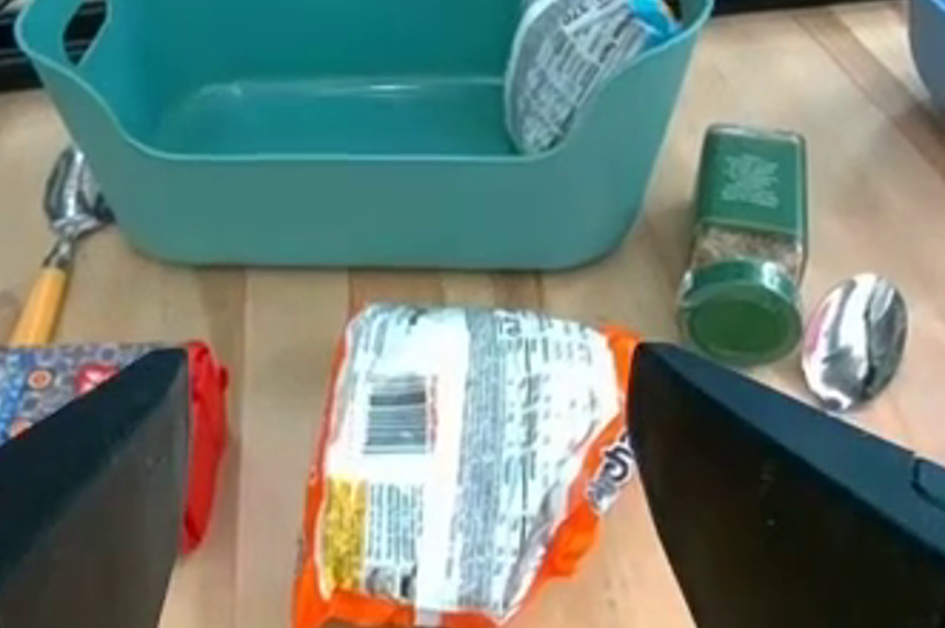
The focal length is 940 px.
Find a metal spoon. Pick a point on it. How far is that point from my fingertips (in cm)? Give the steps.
Where the fingertips would meet: at (433, 399), depth: about 10.9 cm
Metal spoon: at (852, 355), depth: about 34.0 cm
Ahead = object depth - fingertip depth = 34.0 - 10.9 = 23.1 cm
Right of the fingertips: about 17.7 cm
Down from the fingertips: about 2.4 cm
Total distance = sqrt(ahead^2 + right^2 + down^2) = sqrt(23.1^2 + 17.7^2 + 2.4^2) = 29.2 cm
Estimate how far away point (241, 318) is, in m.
0.408
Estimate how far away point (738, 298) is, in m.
0.341
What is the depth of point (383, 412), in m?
0.318
